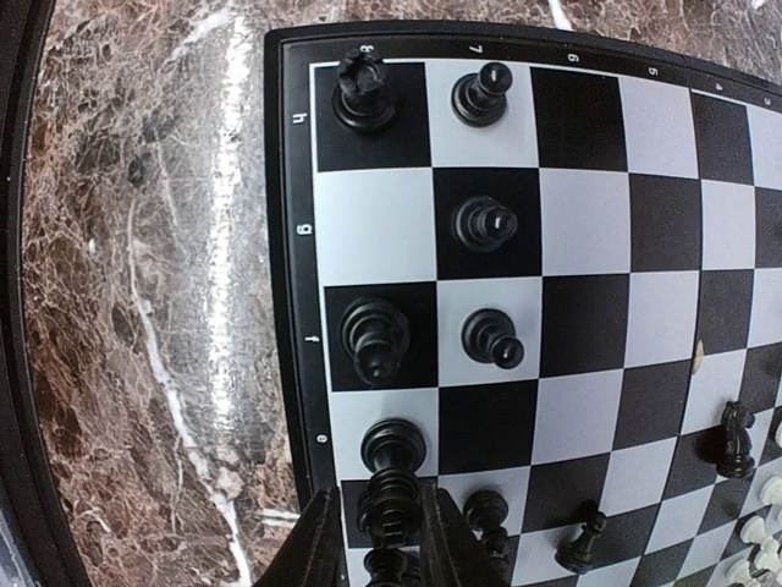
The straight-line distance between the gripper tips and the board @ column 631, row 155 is 4.9 in.
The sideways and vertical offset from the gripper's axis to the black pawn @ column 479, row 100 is 1.0 in right and 3.5 in up.
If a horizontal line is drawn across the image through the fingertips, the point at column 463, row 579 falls below it.
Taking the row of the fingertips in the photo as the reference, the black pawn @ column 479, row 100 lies above it.
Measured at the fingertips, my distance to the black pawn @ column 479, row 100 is 4.1 in.
